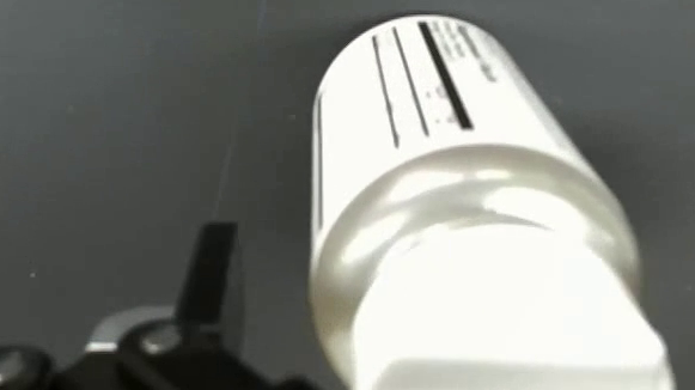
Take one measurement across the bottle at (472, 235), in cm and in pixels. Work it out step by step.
True size ≈ 4.6 cm
Endpoints: (313, 237), (633, 234)
Size in pixels = sqrt((633 - 313)^2 + (237 - 234)^2) = 320 px
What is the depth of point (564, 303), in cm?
10.6
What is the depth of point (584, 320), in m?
0.105
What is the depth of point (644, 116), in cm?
20.9
